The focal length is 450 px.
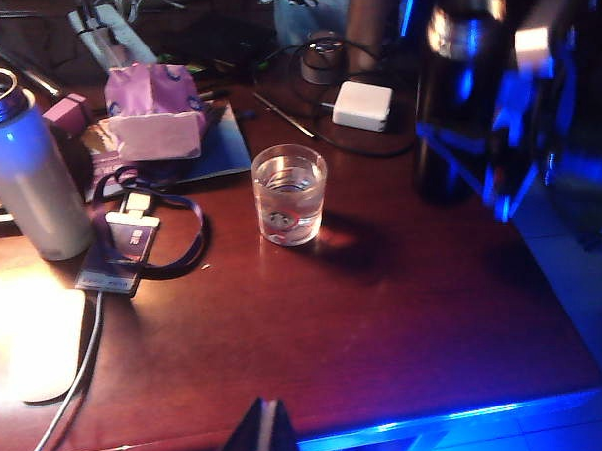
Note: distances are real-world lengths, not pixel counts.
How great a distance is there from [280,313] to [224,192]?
0.610 feet

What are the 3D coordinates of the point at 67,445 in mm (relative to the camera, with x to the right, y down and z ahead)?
(-192, 182, 376)

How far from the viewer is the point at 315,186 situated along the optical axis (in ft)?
1.498

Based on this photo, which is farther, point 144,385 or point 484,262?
point 484,262

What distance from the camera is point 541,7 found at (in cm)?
28.0

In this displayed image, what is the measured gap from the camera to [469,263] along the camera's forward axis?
1.673 ft

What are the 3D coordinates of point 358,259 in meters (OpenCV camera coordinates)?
(0.066, 0.039, 0.508)

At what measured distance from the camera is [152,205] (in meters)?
0.552

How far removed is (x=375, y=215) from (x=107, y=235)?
31.4cm

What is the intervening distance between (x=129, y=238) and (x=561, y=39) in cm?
44.6

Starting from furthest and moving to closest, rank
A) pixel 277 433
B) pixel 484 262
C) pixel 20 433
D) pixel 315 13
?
pixel 315 13 > pixel 484 262 > pixel 20 433 > pixel 277 433

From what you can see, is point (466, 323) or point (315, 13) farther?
point (315, 13)

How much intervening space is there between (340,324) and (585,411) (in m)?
1.229

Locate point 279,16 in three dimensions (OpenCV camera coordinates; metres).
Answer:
(-0.035, -0.350, 0.755)

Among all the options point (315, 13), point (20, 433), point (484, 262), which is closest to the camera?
point (20, 433)

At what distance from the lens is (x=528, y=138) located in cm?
32.1

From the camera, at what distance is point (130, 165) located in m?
0.574

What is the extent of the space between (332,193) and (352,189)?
0.029 m

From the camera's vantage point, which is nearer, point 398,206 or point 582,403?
point 582,403

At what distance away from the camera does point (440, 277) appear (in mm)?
496

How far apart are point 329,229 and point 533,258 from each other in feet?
0.782

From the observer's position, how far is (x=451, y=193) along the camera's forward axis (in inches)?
22.01

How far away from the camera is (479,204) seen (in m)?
0.572
